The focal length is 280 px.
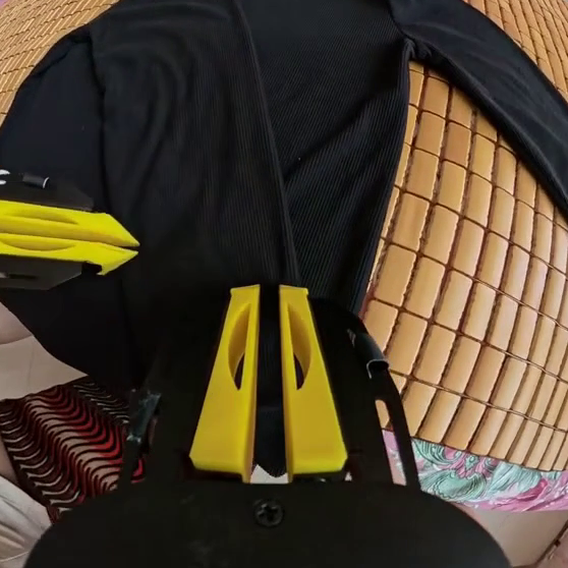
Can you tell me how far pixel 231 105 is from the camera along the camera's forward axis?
0.613ft

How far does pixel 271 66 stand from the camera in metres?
0.190

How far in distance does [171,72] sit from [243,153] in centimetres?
11.0

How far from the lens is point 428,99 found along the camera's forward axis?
0.185m

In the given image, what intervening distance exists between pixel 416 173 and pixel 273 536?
0.690 feet

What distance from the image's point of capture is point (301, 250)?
0.583ft

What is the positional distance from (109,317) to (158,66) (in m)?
0.215

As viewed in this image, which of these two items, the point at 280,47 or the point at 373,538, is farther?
the point at 280,47

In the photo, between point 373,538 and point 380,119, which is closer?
point 373,538

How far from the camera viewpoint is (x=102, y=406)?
13.90 inches

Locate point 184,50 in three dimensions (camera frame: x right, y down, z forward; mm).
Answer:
(-84, -205, 192)

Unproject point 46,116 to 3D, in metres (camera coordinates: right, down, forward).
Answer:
(-0.233, -0.169, 0.194)

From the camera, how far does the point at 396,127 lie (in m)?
0.174

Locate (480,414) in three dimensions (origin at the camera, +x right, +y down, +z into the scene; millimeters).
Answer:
(143, 92, 166)

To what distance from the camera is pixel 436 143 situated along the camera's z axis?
0.599 ft

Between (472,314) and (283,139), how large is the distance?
17.6 centimetres

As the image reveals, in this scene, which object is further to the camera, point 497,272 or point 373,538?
point 497,272

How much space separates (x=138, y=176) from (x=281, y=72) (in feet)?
0.446

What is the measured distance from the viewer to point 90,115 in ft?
0.635

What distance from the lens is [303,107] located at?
0.186m

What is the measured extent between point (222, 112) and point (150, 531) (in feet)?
0.753
